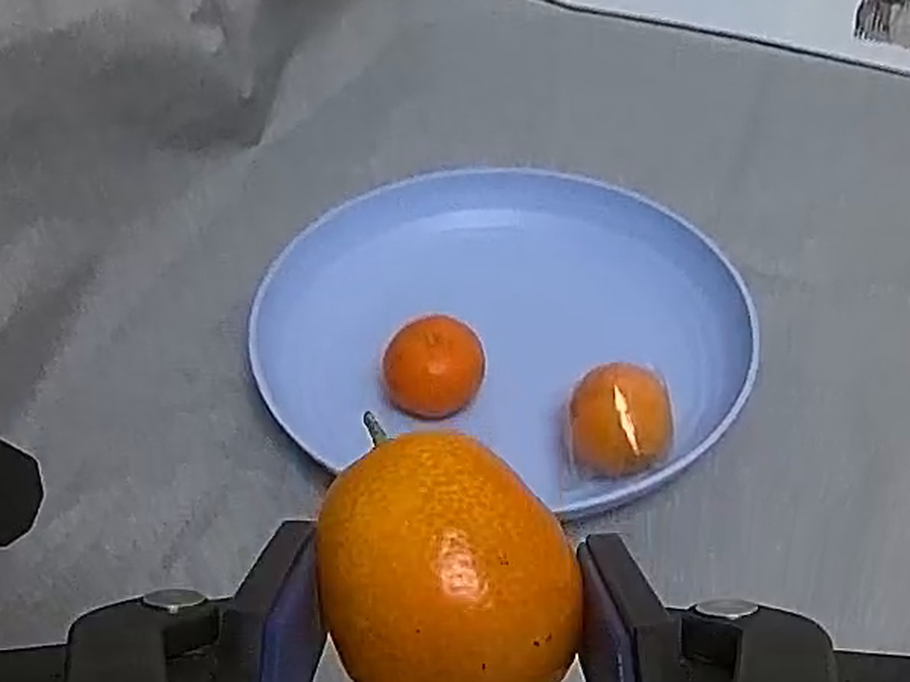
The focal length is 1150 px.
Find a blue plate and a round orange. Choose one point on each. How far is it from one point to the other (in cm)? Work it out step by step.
Blue plate: pixel (569, 273), depth ≈ 48.3 cm
Round orange: pixel (434, 361), depth ≈ 41.8 cm
Offset across the image ≈ 6.5 cm
Depth offset = 48.3 - 41.8 = 6.5 cm
Distance = sqrt(offset across the image^2 + depth offset^2) = sqrt(6.5^2 + 6.5^2) = 9.2 cm
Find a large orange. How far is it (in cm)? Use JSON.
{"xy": [451, 588], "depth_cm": 12.0}
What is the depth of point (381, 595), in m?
0.121
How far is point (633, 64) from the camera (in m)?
0.639
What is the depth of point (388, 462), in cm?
13.4
